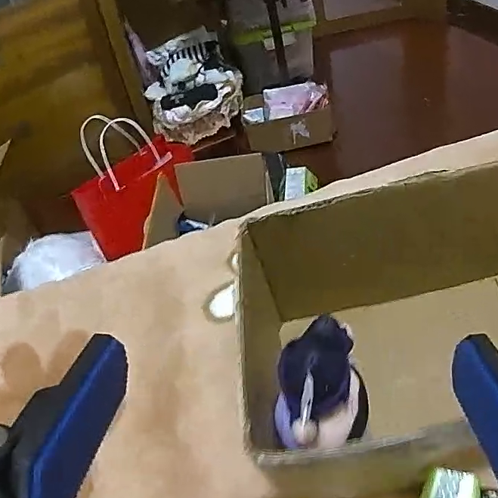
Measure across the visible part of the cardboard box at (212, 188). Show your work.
True size ~ 21.4 cm
Endpoints: (150, 210), (267, 170)
Size in the image = sqrt((267 - 150)**2 + (210 - 170)**2) = 124 px
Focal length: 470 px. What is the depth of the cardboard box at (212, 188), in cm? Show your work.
Depth = focal length * true size / size in the image = 470 * 21.4 / 124 = 81.1 cm
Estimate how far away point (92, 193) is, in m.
0.788
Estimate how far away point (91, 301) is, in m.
0.382
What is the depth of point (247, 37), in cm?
142.7
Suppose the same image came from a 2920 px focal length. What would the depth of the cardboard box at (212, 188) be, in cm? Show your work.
Depth = focal length * true size / size in the image = 2920 * 21.4 / 124 = 503.9 cm
